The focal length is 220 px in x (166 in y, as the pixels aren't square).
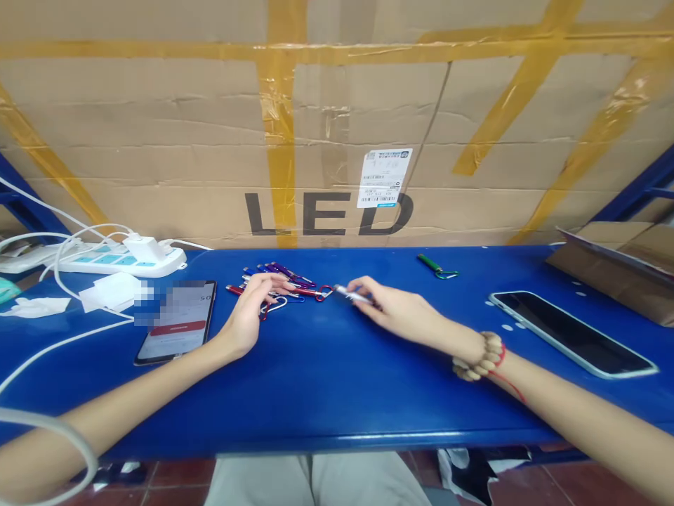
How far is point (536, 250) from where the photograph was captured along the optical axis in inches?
23.18

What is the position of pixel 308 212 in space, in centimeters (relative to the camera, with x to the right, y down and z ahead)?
(-6.0, -10.8, 44.6)

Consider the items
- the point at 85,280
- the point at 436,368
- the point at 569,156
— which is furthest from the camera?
the point at 569,156

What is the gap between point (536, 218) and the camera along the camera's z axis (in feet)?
1.79

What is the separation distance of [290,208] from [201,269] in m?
0.28

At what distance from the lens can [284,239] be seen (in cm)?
48.2

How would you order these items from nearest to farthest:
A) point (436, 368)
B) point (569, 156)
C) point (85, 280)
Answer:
point (436, 368)
point (85, 280)
point (569, 156)

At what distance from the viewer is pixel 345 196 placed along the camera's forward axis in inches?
16.96

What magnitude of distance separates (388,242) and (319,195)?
8.42 inches

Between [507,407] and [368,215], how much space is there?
1.269 feet

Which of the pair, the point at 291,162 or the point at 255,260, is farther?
the point at 255,260

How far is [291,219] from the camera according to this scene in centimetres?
44.6

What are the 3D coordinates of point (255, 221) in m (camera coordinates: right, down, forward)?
(-0.170, -0.088, 0.439)

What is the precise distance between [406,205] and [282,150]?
0.27m

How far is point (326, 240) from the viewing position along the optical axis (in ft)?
1.64

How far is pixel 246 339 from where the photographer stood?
0.21 metres

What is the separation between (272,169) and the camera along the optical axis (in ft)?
1.21

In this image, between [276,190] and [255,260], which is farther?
[255,260]

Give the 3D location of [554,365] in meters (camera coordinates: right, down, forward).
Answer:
(0.250, 0.175, 0.307)

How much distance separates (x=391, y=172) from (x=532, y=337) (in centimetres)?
37.1

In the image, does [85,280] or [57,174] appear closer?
[57,174]

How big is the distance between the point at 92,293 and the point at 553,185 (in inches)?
33.14

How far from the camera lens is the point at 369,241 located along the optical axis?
51.8 centimetres
